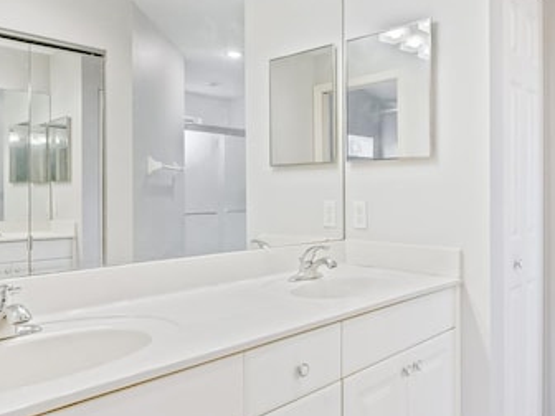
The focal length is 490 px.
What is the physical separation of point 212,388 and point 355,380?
1.52 feet

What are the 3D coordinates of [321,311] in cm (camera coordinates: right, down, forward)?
(12, 27, 126)

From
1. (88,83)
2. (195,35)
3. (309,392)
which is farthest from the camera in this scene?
(195,35)

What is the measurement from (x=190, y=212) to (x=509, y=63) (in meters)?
1.29

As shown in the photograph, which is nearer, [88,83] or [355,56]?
[88,83]

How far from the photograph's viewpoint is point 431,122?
1.74 meters

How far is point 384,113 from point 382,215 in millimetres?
414

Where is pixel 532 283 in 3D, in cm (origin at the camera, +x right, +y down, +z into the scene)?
(108, 32, 191)

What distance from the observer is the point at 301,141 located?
6.72ft

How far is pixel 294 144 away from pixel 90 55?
0.82 m

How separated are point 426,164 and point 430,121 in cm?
16

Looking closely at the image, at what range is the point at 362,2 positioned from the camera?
79.3 inches

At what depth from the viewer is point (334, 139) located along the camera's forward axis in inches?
82.3

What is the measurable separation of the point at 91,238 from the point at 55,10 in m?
0.62

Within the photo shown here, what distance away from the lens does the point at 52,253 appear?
141 centimetres

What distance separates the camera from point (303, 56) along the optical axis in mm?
2045

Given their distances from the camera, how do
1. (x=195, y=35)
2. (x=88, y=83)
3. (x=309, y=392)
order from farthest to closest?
(x=195, y=35) > (x=88, y=83) > (x=309, y=392)

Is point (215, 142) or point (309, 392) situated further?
point (215, 142)

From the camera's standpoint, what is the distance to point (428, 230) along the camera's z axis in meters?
1.77

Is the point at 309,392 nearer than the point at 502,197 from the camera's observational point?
Yes

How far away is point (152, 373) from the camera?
35.9 inches

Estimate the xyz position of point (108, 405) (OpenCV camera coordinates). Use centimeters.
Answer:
(-27, 33, 87)

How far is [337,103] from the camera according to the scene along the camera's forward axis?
2098mm
